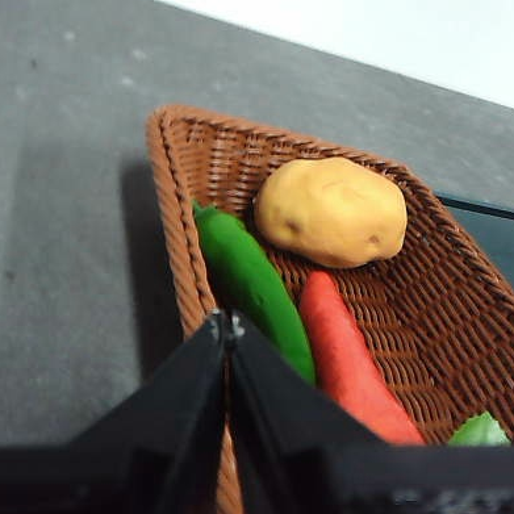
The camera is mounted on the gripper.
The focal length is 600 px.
Distance, please: fingertips to the long green vegetable seen at 250,276. Measure in inches.
6.5 inches

how far in front of the tool tip is the brown wicker basket seen at 167,191, along the approach
Measure in inches.
6.3 inches

Tell the distance of the fingers tips to the carrot seen at 349,355. Measure in inches.
6.1 inches

Is the gripper's aim off the brown wicker basket seen at 167,191 by no more than 2 inches?
yes

